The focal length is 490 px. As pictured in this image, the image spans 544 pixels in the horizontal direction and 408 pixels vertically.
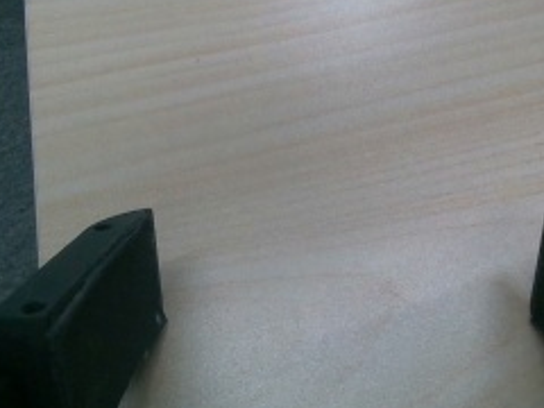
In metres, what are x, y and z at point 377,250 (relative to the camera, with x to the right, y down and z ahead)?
(0.024, 0.010, 0.109)

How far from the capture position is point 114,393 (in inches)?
2.93

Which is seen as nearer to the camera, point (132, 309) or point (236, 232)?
point (132, 309)

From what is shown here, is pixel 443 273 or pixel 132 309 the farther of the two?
pixel 443 273

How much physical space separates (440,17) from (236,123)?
0.235 feet

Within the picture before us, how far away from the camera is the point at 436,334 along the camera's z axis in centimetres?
9.9

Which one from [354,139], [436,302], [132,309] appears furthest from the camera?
[354,139]

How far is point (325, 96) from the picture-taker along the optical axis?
132mm

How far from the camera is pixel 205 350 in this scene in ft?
0.330

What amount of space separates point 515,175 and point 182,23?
103 mm

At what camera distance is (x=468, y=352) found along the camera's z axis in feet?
0.319

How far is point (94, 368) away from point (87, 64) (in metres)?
0.099

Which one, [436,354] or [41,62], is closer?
[436,354]

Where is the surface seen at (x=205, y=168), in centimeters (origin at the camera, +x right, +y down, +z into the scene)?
(-1.6, -0.9, 12.2)

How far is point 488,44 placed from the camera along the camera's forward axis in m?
0.139

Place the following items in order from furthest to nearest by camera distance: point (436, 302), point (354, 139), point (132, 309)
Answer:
point (354, 139) → point (436, 302) → point (132, 309)

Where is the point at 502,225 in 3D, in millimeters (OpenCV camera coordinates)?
(53, 5, 111)

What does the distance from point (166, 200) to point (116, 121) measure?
0.094 ft

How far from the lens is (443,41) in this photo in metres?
0.140

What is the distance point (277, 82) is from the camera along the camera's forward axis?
0.135 m

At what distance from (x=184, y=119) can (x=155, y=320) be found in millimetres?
54

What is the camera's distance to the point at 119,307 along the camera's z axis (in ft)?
0.251

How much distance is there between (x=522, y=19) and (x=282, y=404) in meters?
0.129
